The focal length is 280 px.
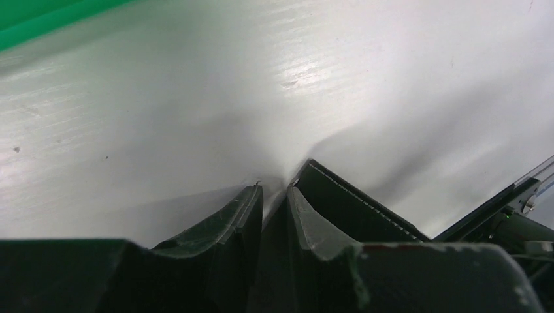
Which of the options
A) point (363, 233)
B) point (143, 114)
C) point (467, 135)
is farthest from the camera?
point (467, 135)

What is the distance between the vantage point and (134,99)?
10.5cm

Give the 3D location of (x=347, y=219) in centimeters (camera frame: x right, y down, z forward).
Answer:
(3.4, 3.0, 14.4)

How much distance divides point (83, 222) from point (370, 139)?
0.516 feet

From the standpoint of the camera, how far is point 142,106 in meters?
0.107

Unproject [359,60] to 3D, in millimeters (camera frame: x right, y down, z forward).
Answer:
(42, -54, 152)

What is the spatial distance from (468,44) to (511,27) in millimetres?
52

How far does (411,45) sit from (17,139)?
19.1cm

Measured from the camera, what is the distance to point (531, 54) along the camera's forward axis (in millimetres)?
243

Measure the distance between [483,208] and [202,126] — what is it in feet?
1.161

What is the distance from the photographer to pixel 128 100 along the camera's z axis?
0.104 metres

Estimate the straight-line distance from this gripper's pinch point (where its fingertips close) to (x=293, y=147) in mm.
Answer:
26

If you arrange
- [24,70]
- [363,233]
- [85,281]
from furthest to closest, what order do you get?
[363,233] → [24,70] → [85,281]

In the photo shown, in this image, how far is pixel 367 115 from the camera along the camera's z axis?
171 millimetres

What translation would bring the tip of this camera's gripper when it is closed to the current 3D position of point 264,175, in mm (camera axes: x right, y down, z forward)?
(-4, -8, 0)

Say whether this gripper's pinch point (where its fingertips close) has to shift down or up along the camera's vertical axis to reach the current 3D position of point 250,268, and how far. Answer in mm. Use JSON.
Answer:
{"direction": "down", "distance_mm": 29}

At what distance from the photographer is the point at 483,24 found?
0.635 ft

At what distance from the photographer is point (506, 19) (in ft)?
0.671

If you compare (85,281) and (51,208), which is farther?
(51,208)

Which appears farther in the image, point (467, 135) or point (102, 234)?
point (467, 135)

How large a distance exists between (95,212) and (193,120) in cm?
5.4

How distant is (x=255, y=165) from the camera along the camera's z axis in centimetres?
14.5

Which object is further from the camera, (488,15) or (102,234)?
(488,15)

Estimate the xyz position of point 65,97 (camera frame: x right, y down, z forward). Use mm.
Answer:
(-72, -21, 94)

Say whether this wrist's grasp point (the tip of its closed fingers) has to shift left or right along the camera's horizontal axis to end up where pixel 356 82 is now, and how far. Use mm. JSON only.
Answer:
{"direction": "right", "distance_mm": 46}

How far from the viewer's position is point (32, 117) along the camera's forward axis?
0.302 ft

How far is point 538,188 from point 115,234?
0.503m
